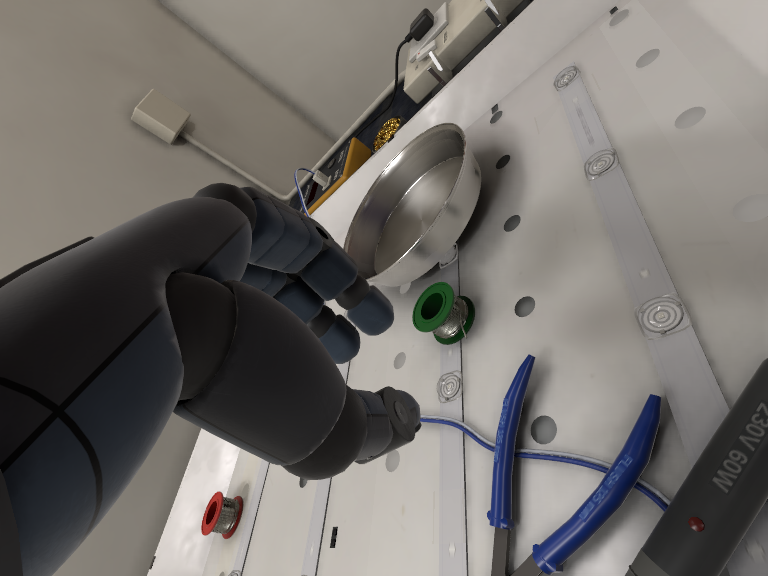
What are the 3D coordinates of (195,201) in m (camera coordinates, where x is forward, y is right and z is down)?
(0.094, -0.044, -0.020)

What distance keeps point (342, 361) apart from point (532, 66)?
321 mm

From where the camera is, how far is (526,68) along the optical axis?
0.349 metres

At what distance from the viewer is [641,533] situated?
14.3cm

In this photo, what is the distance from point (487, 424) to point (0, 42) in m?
1.106

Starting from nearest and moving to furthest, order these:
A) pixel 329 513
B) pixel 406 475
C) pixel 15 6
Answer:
1. pixel 406 475
2. pixel 329 513
3. pixel 15 6

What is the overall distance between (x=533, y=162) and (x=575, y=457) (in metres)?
0.203

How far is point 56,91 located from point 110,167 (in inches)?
7.11

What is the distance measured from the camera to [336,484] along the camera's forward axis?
0.286 m

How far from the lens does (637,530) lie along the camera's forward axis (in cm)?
14.4

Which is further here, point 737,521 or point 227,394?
point 737,521

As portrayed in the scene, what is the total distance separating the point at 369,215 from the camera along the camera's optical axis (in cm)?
39.7

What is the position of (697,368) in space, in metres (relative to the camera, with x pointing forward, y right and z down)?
(0.152, 0.119, 0.031)

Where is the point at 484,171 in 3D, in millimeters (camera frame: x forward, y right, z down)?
(331, 83, -96)

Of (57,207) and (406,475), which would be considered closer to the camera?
(406,475)

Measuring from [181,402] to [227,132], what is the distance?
1.145m

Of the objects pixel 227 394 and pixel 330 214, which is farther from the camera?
pixel 330 214

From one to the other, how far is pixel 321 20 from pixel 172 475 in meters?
1.144

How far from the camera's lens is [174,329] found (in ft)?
0.210

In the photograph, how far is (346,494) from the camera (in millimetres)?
273

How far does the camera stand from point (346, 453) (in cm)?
8.8

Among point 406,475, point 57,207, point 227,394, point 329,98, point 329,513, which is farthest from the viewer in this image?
point 329,98

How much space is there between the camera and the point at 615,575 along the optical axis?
0.143 metres
